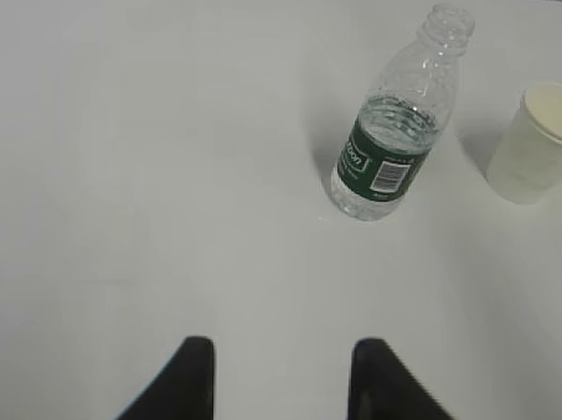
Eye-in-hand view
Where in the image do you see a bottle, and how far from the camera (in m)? x=396, y=135, 0.40 m
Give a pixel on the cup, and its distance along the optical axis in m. x=550, y=140, 0.46 m
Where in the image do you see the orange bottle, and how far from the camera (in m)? I don't see an orange bottle.
